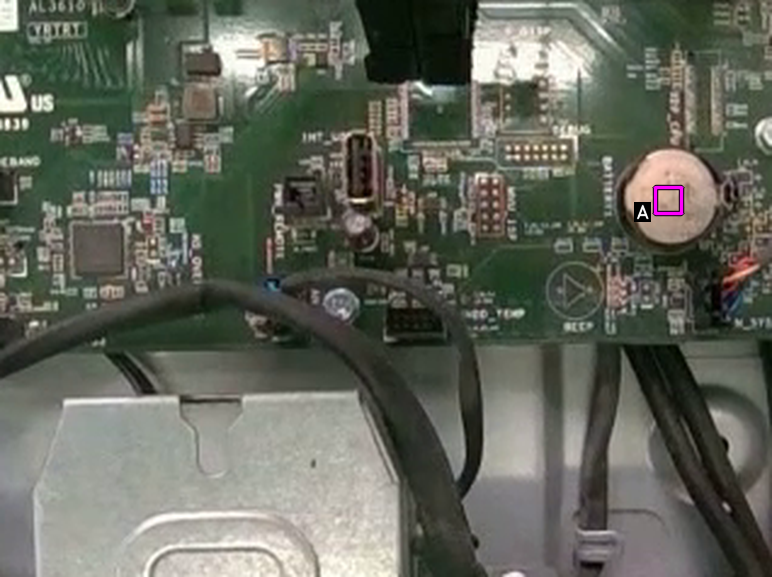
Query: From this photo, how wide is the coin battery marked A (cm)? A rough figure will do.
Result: 2 centimeters.
